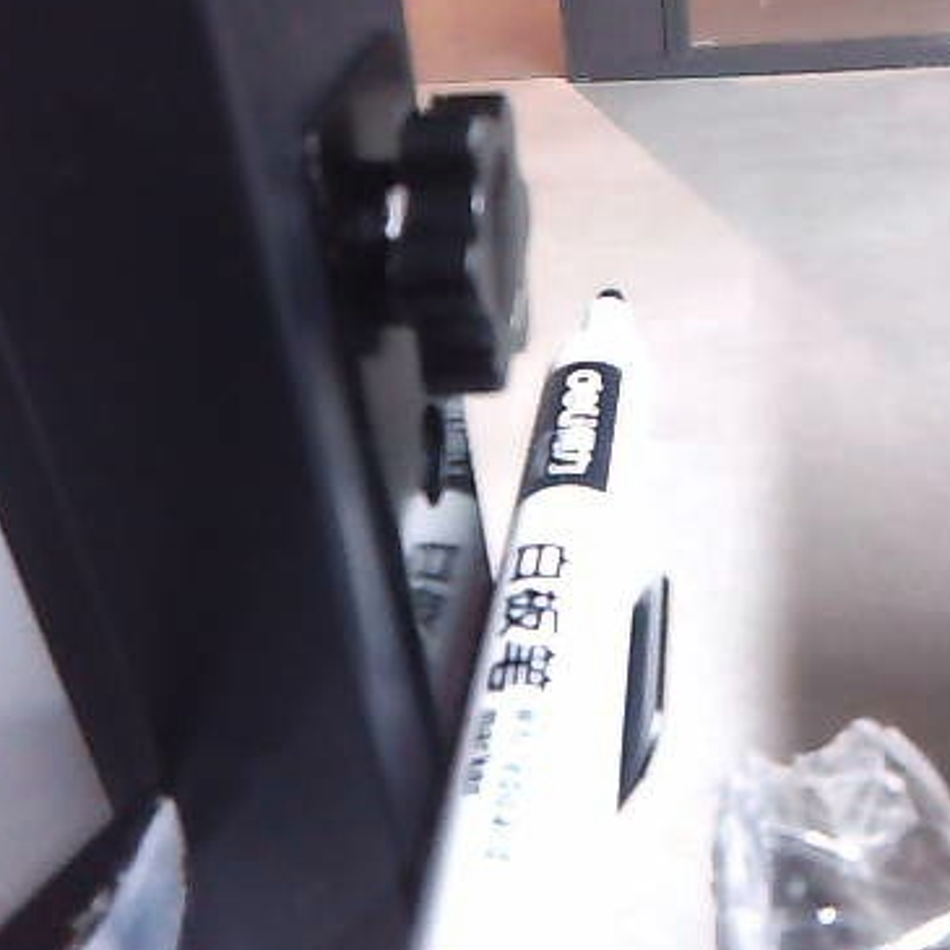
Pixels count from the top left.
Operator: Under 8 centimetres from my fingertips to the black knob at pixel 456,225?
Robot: yes
